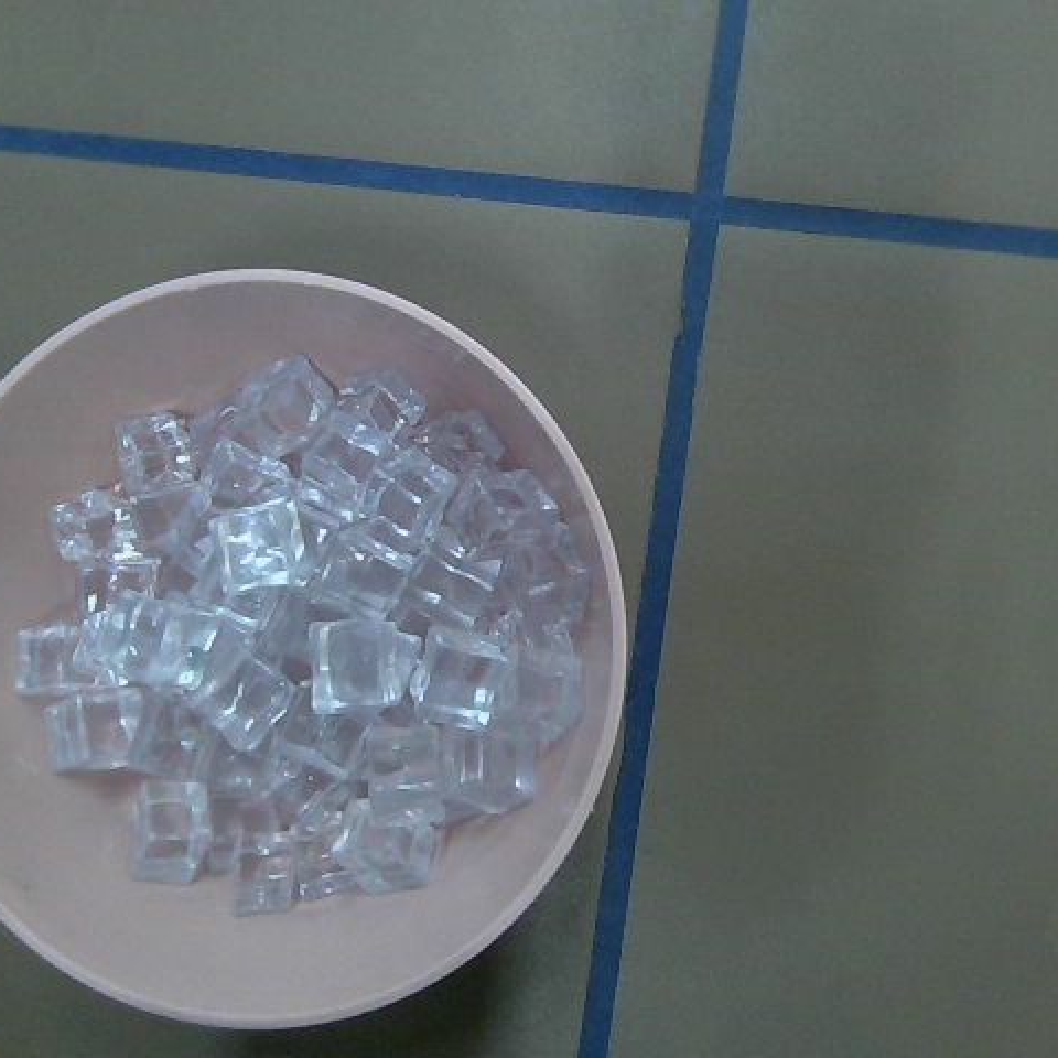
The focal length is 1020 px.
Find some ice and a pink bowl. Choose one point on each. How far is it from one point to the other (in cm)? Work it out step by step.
Ice: at (168, 814), depth: about 31.9 cm
Pink bowl: at (36, 838), depth: about 30.1 cm
Offset across the image: about 3.3 cm
Depth offset = 31.9 - 30.1 = 1.8 cm
Distance = sqrt(offset across the image^2 + depth offset^2) = sqrt(3.3^2 + 1.8^2) = 3.8 cm
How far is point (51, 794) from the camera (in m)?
0.313
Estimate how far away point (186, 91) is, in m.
0.382
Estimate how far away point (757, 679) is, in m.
0.353
